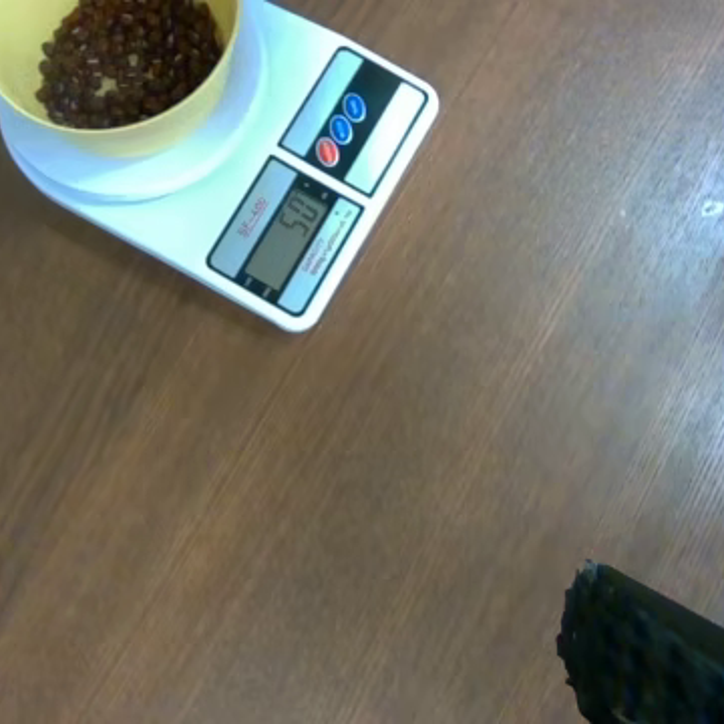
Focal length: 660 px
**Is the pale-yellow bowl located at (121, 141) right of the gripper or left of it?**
Compared with the jaws, the pale-yellow bowl is off to the left.

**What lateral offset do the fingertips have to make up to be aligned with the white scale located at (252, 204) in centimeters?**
The left/right gap between the gripper fingers and the white scale measures 1.0 centimetres left.

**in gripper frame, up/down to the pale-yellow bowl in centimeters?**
To bring the jaws onto the pale-yellow bowl vertically in the wrist view, the gripper should travel 3.3 centimetres up.

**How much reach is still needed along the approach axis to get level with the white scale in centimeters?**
Along the gripper's pointing direction, the white scale lies ahead of the fingertips by 26.2 centimetres.

